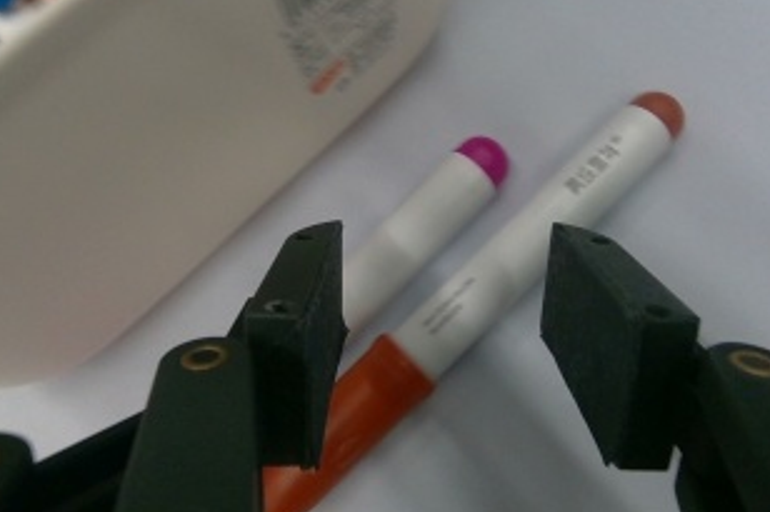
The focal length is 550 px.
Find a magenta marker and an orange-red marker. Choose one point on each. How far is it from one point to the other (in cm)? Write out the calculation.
Magenta marker: pixel (451, 193), depth ≈ 13.2 cm
Orange-red marker: pixel (601, 171), depth ≈ 12.7 cm
Gap in the image plane ≈ 3.5 cm
Depth gap = 13.2 - 12.7 = 0.5 cm
Straight-line distance = sqrt(gap in the image plane^2 + depth gap^2) = sqrt(3.5^2 + 0.5^2) = 3.5 cm
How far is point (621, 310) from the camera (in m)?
0.071
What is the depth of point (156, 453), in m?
0.052
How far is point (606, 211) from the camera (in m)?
0.128
